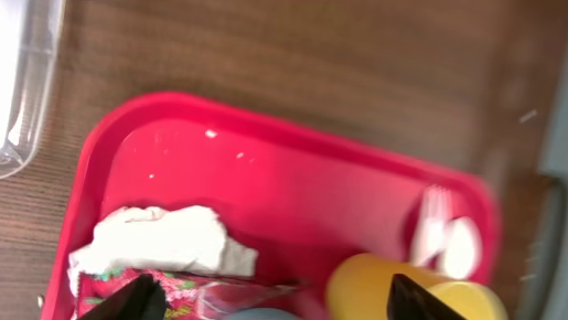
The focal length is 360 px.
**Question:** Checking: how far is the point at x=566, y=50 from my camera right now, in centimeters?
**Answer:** around 31.8 cm

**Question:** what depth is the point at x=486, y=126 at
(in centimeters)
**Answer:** around 29.5 cm

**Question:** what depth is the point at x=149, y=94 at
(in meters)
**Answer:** around 0.197 m

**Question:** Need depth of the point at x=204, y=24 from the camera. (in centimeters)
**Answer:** around 21.8 cm

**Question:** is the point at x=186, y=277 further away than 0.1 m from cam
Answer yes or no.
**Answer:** yes

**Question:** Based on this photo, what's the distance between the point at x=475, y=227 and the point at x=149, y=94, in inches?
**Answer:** around 10.3 in

